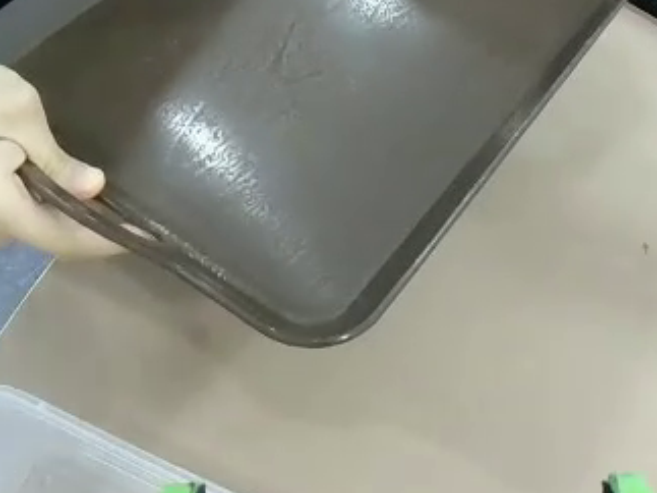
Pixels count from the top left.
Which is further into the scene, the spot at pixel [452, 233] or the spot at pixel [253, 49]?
The spot at pixel [452, 233]

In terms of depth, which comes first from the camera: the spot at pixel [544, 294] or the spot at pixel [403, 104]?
The spot at pixel [403, 104]

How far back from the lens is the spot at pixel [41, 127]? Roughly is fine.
369 mm

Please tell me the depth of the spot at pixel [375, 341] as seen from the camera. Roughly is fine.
529 mm

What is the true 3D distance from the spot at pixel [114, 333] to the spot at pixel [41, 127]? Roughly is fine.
190 mm

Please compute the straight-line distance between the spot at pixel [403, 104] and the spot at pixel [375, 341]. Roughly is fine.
179 mm

